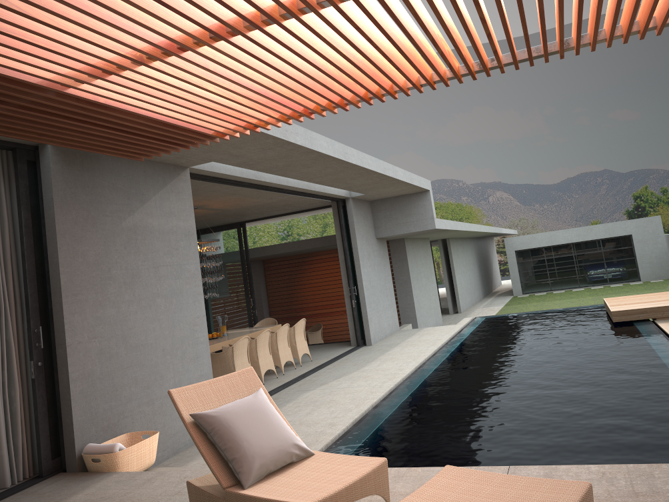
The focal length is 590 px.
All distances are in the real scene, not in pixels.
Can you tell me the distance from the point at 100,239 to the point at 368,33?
146 inches

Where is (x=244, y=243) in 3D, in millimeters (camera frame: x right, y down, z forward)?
(-2281, -211, 15029)

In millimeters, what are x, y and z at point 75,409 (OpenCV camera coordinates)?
(-2297, 1400, 5363)

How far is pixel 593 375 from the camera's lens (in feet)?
24.4

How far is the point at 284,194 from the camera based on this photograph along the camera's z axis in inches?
438

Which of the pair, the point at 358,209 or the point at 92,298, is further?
the point at 358,209

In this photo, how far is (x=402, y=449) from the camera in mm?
5642

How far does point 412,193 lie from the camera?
549 inches

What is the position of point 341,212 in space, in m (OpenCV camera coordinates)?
(0.16, -0.86, 13.00)

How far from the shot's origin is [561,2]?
334cm

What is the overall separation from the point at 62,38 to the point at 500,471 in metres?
3.64

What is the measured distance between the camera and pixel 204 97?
13.7 ft

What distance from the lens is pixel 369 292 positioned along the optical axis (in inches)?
525

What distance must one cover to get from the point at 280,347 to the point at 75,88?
7.61 m

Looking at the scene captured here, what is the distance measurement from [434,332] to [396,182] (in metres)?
3.95

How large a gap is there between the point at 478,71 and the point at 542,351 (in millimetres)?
6119

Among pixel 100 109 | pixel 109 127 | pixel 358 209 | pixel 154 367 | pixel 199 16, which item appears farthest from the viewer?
pixel 358 209

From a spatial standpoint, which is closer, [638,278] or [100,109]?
[100,109]

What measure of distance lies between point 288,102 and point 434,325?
14.8 metres

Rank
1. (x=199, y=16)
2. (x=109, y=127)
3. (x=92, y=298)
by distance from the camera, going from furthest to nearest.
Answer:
(x=92, y=298) > (x=109, y=127) > (x=199, y=16)

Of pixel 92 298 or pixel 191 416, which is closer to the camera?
pixel 191 416

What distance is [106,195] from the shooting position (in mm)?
6033

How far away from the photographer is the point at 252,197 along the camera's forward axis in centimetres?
1087
